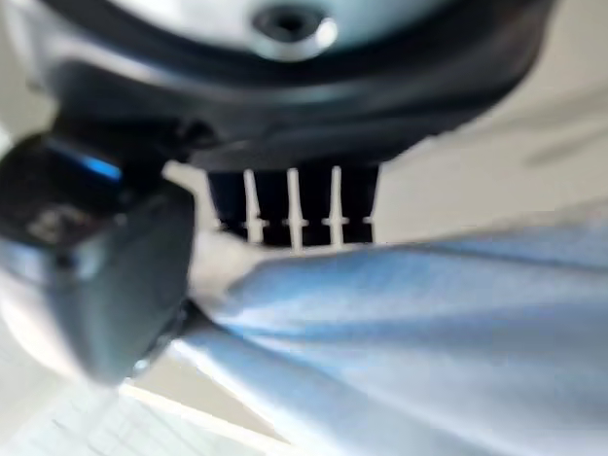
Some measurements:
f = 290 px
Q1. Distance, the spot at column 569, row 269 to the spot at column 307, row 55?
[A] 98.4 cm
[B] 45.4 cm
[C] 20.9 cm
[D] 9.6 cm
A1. D

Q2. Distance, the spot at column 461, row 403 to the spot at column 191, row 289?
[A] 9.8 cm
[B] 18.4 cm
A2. A

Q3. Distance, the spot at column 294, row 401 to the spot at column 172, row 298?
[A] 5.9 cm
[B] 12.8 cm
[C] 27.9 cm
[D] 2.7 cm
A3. A

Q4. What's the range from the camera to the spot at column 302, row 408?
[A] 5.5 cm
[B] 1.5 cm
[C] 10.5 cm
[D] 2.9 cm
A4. C

